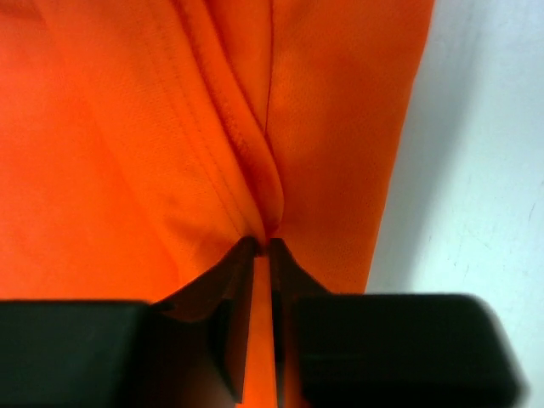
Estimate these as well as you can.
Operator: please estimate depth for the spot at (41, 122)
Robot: Approx. 14.4 centimetres.
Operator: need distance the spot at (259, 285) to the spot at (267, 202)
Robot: Approx. 4.2 centimetres.
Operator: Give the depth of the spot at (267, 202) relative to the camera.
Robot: Approx. 13.8 centimetres.
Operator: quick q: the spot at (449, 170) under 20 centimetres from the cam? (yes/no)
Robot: Yes.
